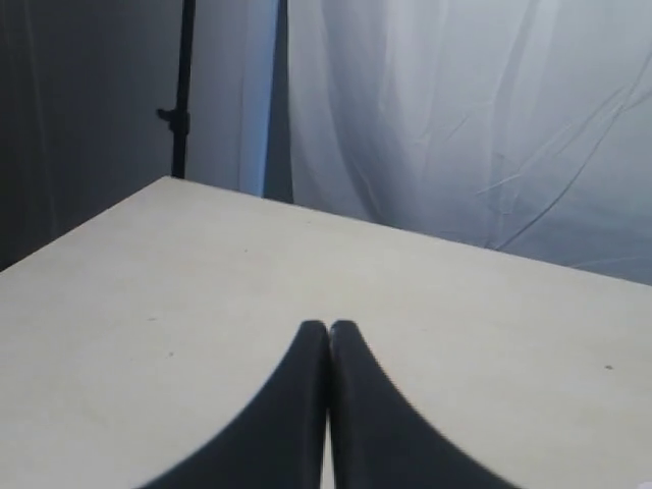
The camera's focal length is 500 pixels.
Query: For the surface at 558,341 and the surface at 537,255, whose distance to the camera is larger?
Result: surface at 537,255
Query: Depth to the surface at 141,198, please. In centimeters, please. Just the number.
Result: 70.7
Query: Tell me: the surface at 201,119 or the surface at 526,240, which is nearer the camera?
Result: surface at 526,240
Query: From this vantage point, how far off is the surface at 103,108? In centimeters, please. Just the number.
Result: 99.8
Query: What's the distance to the surface at 482,323 from the camera position? In centimeters, please. Just the number.
Result: 54.0
Query: How far would I have to move to get from the surface at 201,119 to the surface at 482,323 in a straight line? In centimeters, please. Just the number.
Result: 72.4
